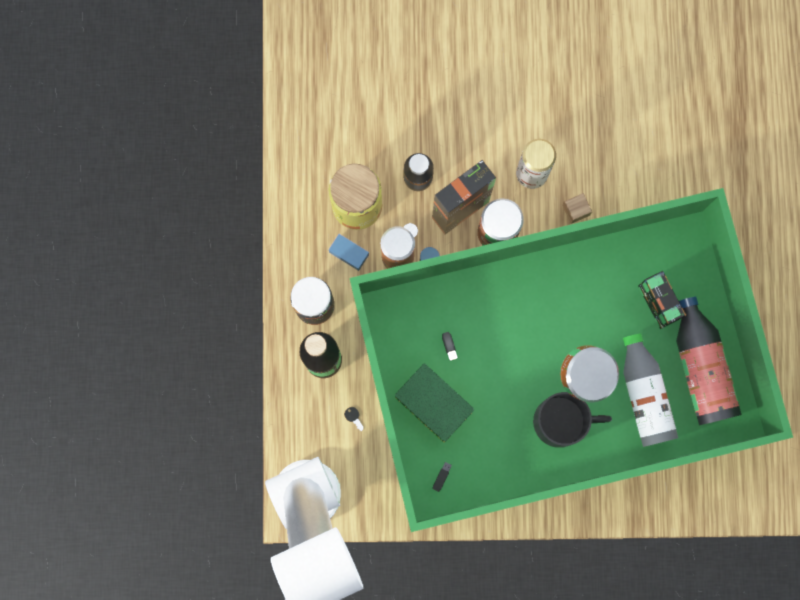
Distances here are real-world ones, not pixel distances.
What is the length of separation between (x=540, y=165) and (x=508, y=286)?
219mm

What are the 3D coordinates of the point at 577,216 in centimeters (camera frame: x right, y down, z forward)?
(28.7, -13.5, 236.5)

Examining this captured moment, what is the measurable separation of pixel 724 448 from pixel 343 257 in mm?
668

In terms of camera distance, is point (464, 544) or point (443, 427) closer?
point (443, 427)

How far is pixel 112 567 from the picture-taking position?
3156mm

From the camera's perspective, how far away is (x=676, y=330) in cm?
237.1

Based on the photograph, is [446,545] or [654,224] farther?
[446,545]

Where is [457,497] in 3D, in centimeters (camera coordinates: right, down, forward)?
(9.2, 31.5, 233.5)

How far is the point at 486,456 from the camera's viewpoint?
2.344 m

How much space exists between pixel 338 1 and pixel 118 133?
3.275 feet

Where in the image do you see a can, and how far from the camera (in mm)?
(397, 247), 2257 mm

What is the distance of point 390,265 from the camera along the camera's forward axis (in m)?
2.326

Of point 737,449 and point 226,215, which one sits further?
point 226,215

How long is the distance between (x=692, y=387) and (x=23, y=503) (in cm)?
157.2

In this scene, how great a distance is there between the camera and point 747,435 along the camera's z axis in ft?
7.704

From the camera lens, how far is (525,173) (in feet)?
7.615

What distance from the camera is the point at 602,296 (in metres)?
2.379

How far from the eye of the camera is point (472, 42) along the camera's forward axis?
8.005 ft
